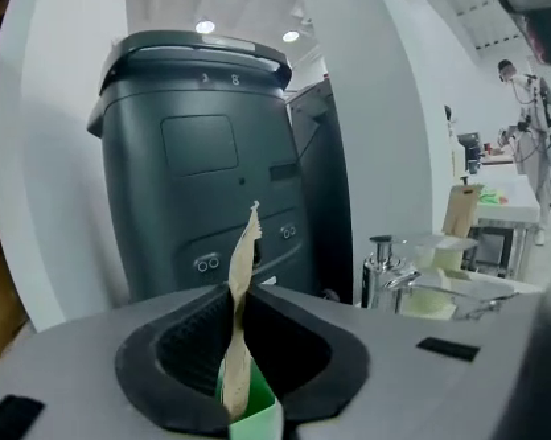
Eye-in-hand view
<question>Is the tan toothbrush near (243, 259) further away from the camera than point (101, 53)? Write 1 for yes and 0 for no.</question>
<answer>0</answer>
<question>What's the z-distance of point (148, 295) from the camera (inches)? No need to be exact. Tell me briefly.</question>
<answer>From the viewpoint of this photo, point (148, 295) is 15 in away.</answer>
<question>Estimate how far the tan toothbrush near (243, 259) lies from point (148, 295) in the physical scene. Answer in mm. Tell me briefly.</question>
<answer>The 3D distance between point (148, 295) and the tan toothbrush near (243, 259) comes to 397 mm.</answer>
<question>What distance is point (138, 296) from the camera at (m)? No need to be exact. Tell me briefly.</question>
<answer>The distance from the camera to point (138, 296) is 0.38 m.</answer>
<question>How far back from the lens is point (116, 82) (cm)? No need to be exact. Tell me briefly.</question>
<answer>From the lens, point (116, 82) is about 27 cm away.</answer>
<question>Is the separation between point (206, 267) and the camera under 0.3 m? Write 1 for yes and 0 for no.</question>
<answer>0</answer>
